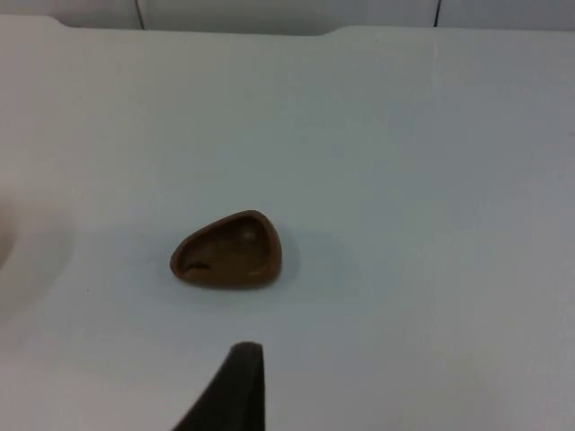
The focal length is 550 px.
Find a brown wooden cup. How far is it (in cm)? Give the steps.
Pixel: (229, 250)
Opposite edges: (175, 249), (281, 249)
Size in the image = 281 - 175 = 106 px
True size: about 9.1 cm
Distance from the camera = focal length * true size / size in the image = 550 * 9.1 / 106 = 47.2 cm
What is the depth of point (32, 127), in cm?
61.1
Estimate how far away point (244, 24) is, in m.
0.74
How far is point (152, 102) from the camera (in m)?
0.63
